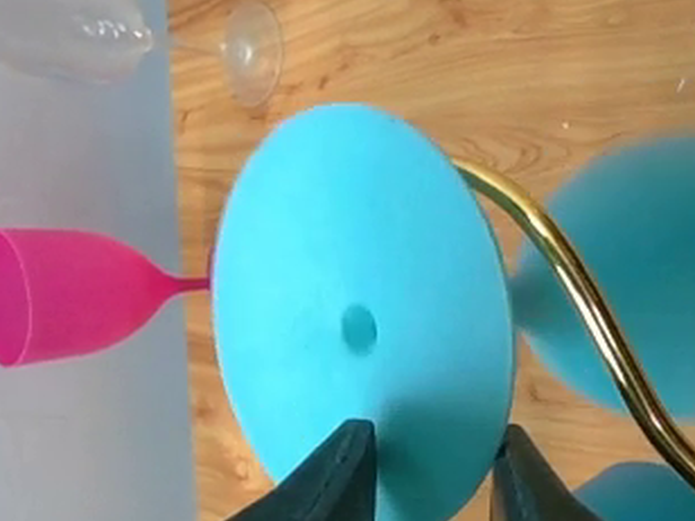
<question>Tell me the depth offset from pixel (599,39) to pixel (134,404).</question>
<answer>33.0cm farther.</answer>
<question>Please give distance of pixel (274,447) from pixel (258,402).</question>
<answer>The distance is about 0.9cm.</answer>
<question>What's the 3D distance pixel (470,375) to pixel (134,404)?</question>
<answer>approx 65.4cm</answer>
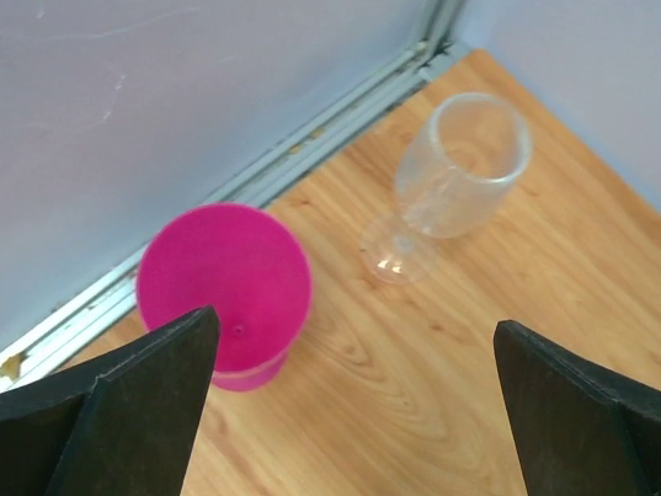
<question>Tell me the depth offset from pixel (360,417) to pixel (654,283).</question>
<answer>7.5cm farther.</answer>
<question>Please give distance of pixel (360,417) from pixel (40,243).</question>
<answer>The distance is about 26.3cm.</answer>
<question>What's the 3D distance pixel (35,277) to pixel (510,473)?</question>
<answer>approx 39.5cm</answer>
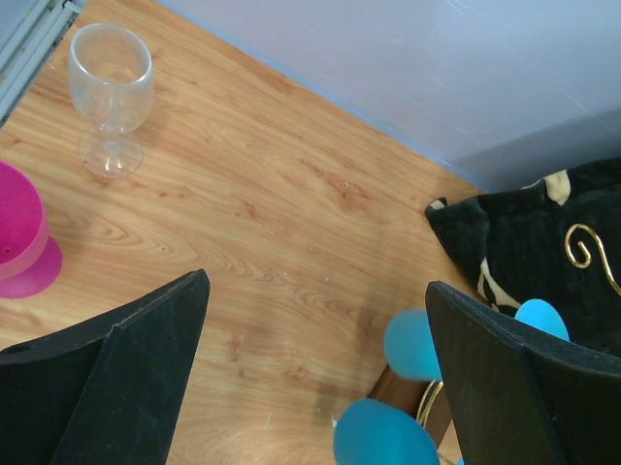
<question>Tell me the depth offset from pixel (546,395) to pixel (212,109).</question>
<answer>46.2cm farther.</answer>
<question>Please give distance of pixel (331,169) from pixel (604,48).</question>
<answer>The distance is about 38.6cm.</answer>
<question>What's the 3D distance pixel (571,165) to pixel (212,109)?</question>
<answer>approx 62.2cm</answer>
